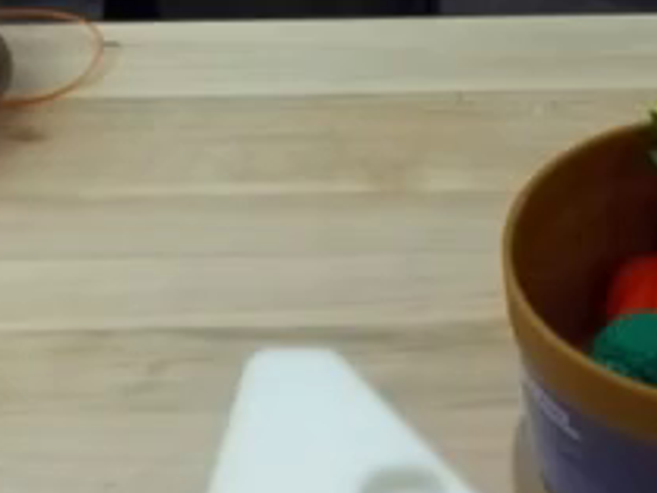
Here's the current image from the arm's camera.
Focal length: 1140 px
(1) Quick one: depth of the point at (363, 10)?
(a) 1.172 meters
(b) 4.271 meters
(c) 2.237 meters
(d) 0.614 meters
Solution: a
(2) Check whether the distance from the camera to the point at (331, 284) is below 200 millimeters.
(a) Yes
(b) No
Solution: b
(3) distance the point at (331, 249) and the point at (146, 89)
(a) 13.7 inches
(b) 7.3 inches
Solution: b
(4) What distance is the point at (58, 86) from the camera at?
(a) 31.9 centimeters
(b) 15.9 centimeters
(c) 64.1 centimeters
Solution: c
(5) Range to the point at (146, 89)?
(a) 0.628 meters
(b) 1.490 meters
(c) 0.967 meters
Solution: a
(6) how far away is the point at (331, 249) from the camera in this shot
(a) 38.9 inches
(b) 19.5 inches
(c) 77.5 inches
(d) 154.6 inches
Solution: b
